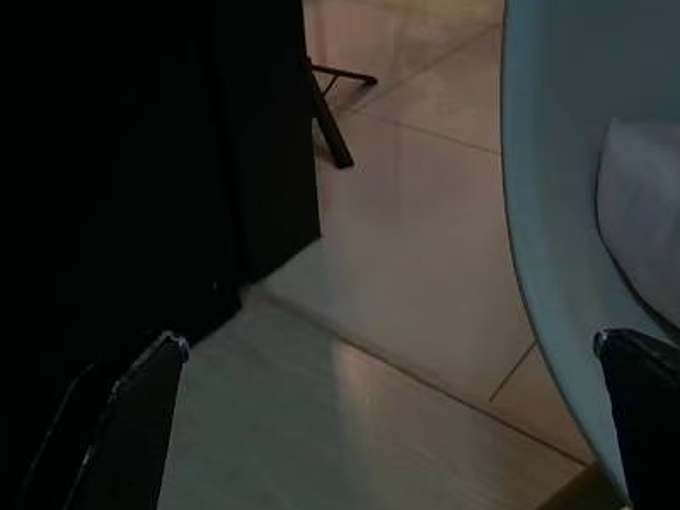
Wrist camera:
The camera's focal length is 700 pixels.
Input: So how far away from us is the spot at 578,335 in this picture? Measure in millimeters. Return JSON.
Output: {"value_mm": 200}
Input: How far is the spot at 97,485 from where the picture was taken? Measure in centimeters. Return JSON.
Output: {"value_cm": 7.3}
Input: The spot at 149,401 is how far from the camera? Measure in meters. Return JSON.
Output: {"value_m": 0.090}
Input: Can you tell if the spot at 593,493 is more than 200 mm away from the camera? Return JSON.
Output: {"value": true}
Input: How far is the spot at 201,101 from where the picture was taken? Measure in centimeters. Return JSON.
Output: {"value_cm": 79.6}
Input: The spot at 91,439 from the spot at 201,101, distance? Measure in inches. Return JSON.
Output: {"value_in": 29.9}
